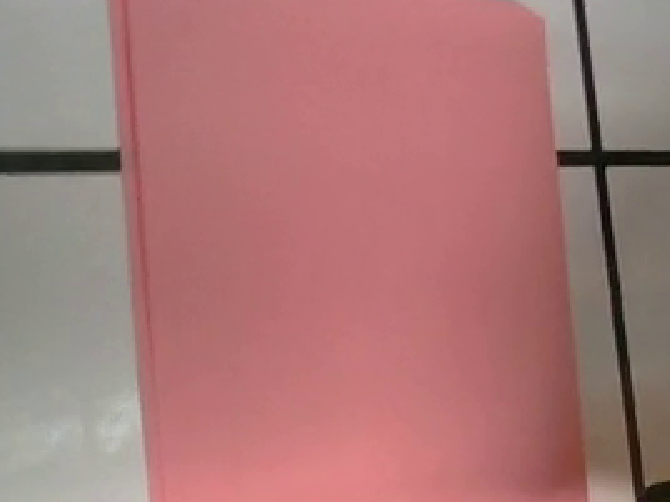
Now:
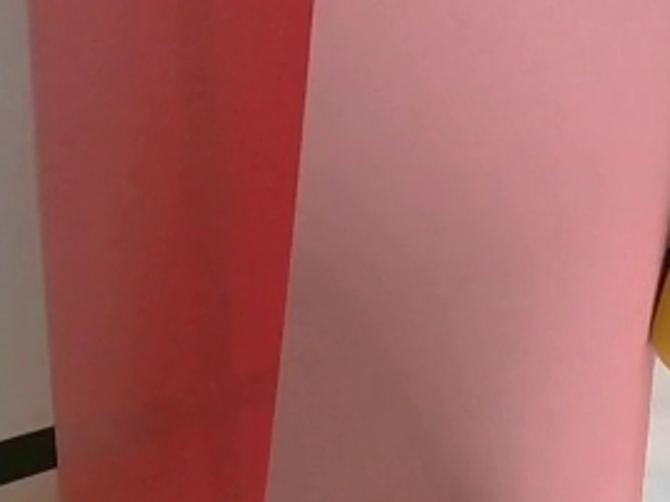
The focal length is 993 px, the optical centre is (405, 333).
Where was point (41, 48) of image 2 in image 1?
out of view
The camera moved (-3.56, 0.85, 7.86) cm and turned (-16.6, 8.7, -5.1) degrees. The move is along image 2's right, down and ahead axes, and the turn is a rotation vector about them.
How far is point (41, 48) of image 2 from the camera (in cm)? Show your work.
In image 1: out of view, so can't triangulate
Depth: about 7.9 cm
